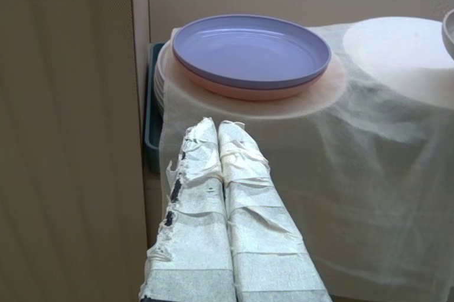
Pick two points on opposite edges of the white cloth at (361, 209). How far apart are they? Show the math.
Physical size ≈ 31.9 cm
Edges: (361, 56), (361, 298)
Apparent size = 298 − 56 = 242 px
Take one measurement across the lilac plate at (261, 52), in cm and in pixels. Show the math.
Physical size ≈ 19.3 cm
Edges: (172, 45), (330, 59)
Apparent size = √((330 − 172)² + (59 − 45)²) = 159 px
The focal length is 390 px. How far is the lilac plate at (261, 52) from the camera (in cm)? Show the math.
Depth = focal length × physical size / apparent size = 390 × 19.3 / 159 = 47.3 cm
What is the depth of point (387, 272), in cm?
48.0
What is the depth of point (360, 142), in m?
0.431
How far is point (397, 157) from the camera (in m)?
0.443
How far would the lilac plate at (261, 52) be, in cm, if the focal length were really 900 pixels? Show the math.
Depth = focal length × physical size / apparent size = 900 × 19.3 / 159 = 109.2 cm
